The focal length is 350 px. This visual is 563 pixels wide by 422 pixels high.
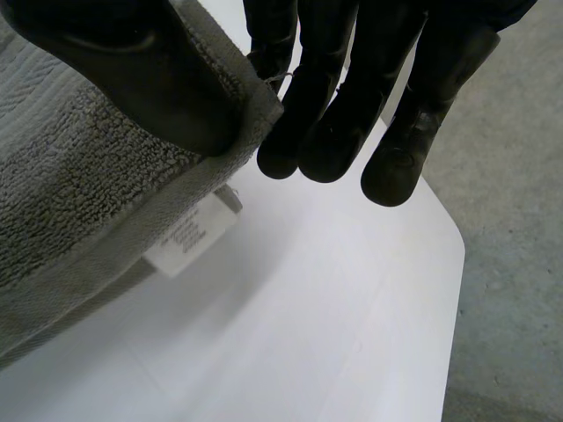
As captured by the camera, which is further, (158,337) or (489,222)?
(489,222)

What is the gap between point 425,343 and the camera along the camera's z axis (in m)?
0.370

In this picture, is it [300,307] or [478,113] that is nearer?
[300,307]

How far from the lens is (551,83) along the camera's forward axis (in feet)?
1.538

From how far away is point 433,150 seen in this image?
0.582 meters

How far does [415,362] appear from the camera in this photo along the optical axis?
341mm

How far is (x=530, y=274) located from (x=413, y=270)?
315mm

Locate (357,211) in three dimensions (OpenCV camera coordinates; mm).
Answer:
(90, 4, 393)

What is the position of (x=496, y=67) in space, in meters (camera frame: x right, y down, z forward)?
(0.312, -0.202, 0.491)

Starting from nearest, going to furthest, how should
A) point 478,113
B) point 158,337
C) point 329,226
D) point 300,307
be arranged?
1. point 158,337
2. point 300,307
3. point 329,226
4. point 478,113

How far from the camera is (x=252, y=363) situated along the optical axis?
217 mm

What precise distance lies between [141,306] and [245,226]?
4.03 inches

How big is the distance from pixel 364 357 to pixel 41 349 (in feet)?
0.770

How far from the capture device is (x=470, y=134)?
544 mm

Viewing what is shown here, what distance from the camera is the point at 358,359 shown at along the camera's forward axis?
28.5 cm

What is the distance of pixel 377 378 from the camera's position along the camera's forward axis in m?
0.293

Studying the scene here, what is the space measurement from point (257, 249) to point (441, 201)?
462 mm
